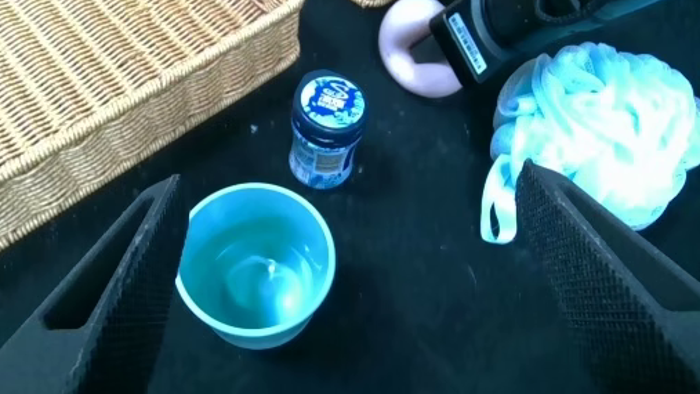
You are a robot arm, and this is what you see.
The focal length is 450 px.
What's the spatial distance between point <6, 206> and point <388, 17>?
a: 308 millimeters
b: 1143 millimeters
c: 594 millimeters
a
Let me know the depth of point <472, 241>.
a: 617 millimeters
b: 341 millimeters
b
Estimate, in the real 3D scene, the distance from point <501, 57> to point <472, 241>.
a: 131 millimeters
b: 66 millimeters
a
